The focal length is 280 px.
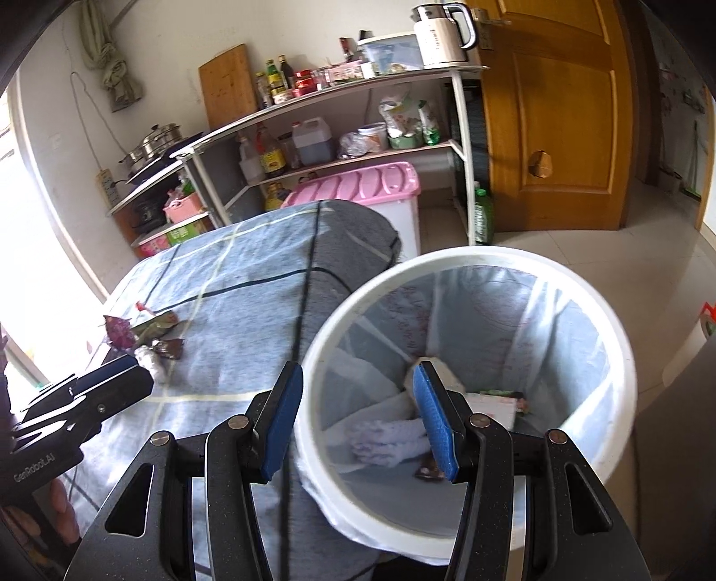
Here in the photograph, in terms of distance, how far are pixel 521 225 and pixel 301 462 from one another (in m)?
1.254

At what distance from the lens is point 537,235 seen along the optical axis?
1.019 metres

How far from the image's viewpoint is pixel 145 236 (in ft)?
3.850

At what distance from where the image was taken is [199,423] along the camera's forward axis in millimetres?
192

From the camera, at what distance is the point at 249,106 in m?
1.002

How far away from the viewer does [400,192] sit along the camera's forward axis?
860 mm

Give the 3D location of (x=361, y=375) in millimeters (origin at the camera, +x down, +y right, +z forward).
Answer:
(66, 5, 240)

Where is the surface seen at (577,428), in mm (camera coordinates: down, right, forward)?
(92, 158, 133)

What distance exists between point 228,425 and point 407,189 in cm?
92.4

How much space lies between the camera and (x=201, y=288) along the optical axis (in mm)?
353

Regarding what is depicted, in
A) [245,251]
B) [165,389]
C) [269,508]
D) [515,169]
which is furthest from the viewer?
[515,169]

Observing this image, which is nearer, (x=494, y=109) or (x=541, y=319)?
(x=541, y=319)

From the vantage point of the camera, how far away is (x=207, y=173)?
0.935 metres

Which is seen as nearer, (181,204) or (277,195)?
(181,204)

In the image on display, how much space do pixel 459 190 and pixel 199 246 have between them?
1174 mm

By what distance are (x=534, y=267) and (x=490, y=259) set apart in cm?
4.3

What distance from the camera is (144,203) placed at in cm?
110.1

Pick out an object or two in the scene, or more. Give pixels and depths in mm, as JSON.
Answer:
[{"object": "white bin", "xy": [470, 358], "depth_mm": 283}, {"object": "green bottle", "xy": [483, 218], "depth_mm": 967}]
